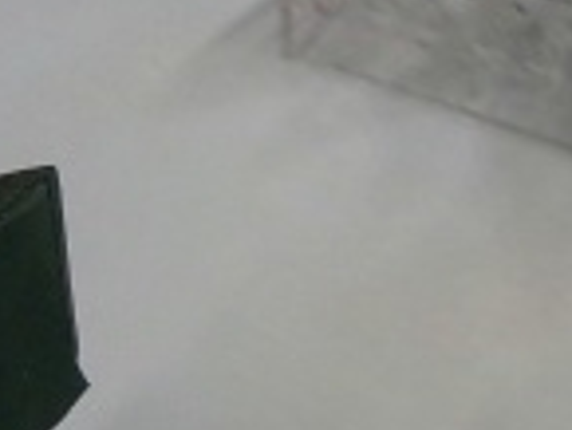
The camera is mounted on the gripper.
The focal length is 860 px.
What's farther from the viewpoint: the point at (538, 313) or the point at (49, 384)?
the point at (538, 313)

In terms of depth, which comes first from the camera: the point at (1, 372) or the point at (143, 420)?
the point at (1, 372)

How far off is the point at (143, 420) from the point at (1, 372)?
~7.0 in

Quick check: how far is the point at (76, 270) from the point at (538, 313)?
~6.0 in

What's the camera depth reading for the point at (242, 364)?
~10.5 in

